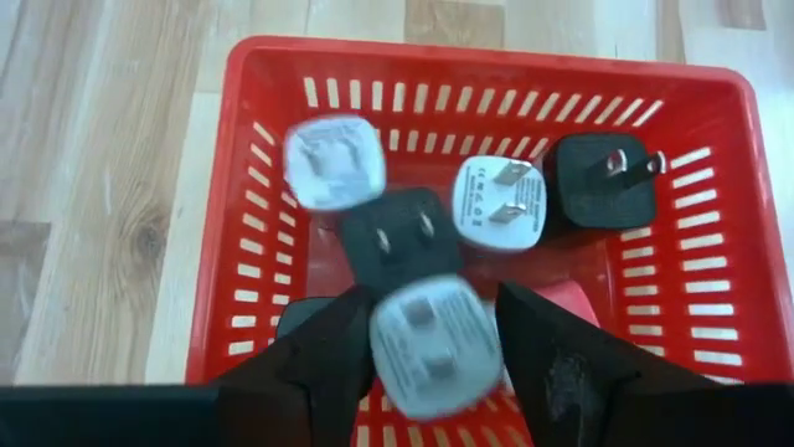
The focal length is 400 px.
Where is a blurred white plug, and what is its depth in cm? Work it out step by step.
Location: (434, 348)
Edge pixels: (420, 282), (453, 413)
Span in the image = sqrt((453 - 420)**2 + (413 - 282)**2) = 135 px
Physical span ~ 3.0 cm
Distance from the camera = focal length * physical span / span in the image = 400 * 3.0 / 135 = 8.9 cm
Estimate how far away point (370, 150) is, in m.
0.13
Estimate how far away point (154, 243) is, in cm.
15.4
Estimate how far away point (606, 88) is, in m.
0.12
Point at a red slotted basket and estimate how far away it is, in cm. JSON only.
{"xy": [695, 163], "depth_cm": 12.9}
